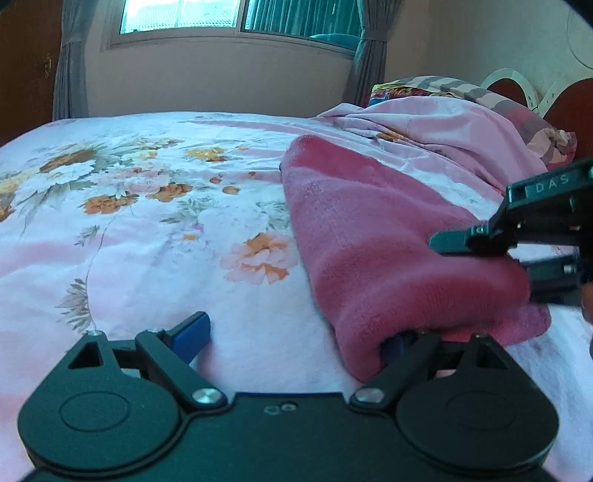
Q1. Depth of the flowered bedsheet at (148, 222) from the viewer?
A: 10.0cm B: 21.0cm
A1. B

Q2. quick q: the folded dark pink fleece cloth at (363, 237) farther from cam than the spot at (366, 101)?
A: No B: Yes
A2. A

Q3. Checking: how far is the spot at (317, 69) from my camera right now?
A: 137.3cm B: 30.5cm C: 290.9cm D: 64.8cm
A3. A

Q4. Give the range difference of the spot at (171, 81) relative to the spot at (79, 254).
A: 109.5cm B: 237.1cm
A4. A

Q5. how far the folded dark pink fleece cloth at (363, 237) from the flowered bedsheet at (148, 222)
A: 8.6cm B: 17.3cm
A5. B

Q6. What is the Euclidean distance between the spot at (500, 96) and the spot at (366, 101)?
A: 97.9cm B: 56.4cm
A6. A

